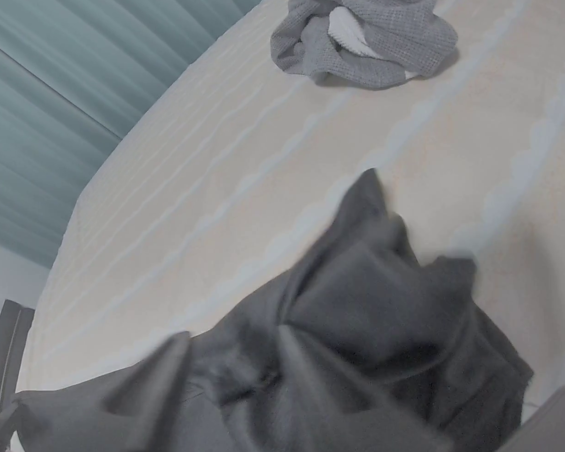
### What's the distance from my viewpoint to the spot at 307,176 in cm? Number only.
18.1

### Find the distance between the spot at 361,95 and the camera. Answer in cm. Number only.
18.9

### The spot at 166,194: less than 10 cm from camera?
no

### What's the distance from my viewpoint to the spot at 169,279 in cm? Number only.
21.4

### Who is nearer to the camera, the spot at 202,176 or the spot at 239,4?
spot at 202,176

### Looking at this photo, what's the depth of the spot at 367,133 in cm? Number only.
16.8

